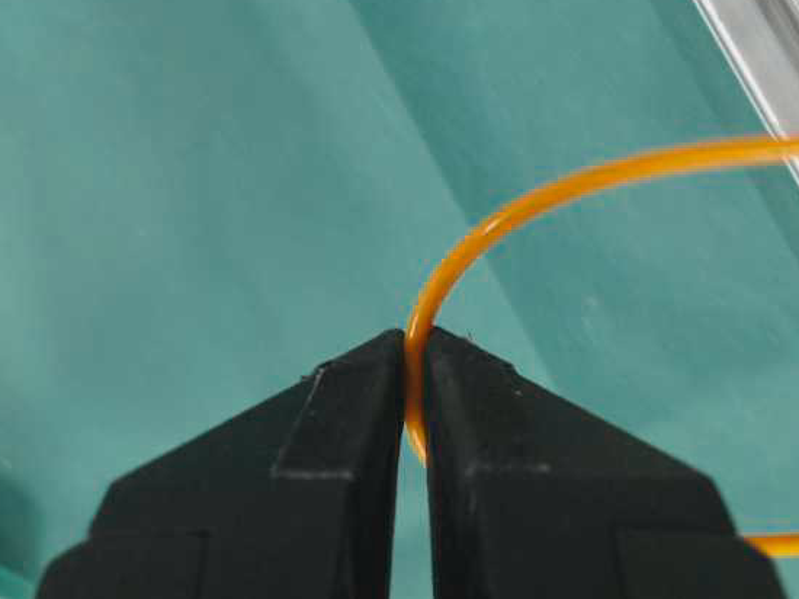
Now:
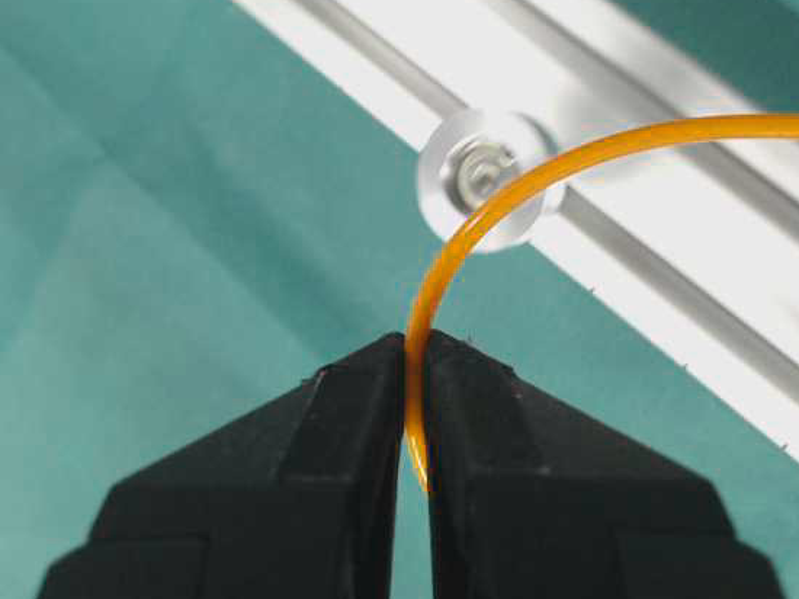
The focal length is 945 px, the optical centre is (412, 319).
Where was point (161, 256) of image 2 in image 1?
out of view
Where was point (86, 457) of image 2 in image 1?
[33, 49]
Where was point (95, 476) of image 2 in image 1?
[36, 74]
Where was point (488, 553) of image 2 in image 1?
on the gripper
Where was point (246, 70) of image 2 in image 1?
out of view
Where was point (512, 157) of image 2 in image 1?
out of view
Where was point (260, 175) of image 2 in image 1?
out of view
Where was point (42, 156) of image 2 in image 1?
out of view
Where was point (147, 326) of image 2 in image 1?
out of view
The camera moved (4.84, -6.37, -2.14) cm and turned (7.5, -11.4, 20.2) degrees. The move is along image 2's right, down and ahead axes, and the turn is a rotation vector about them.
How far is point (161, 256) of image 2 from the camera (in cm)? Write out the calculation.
Match in image 1: out of view, so can't triangulate
Depth by eye ≈ 32.8 cm
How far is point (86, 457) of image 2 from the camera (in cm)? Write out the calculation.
Match in image 1: (33, 49)
Lens distortion: small
Without the rotation = (33, 49) rotated by (-7.5, 11.4, -20.2) degrees = (197, 292)
Disparity in y = 292 - 457 = -165 px
Pixels from centre = 292 - 319 = -27 px
Depth = (focal length · move down - pixels from centre · move ahead) / disparity = (945 · (-6.37) - (-27) · (-2.14)) / (-165) = (-6019.65 - 57.78) / (-165) = -6077.43 / (-165) = 36.8 cm
